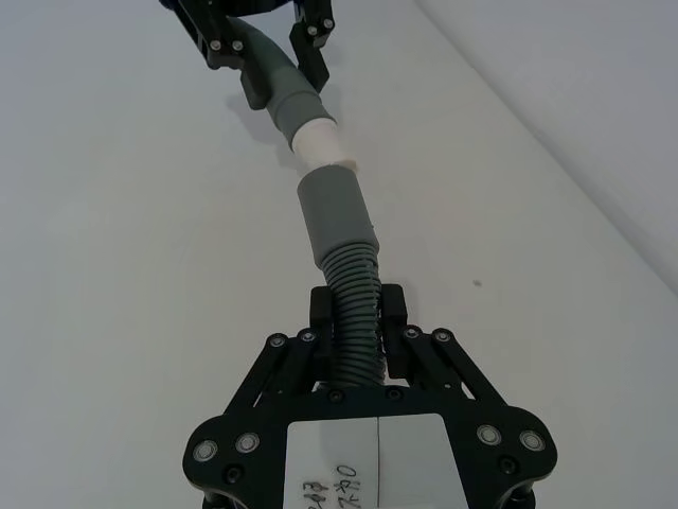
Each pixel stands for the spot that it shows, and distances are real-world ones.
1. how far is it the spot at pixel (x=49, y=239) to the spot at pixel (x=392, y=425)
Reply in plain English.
Looks like 22.7 centimeters.
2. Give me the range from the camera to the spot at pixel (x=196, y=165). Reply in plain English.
About 27.7 centimeters.
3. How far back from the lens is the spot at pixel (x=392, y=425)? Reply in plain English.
Roughly 10.4 centimeters from the viewpoint.
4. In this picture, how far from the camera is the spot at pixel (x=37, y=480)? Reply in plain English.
17.1 centimeters from the camera.
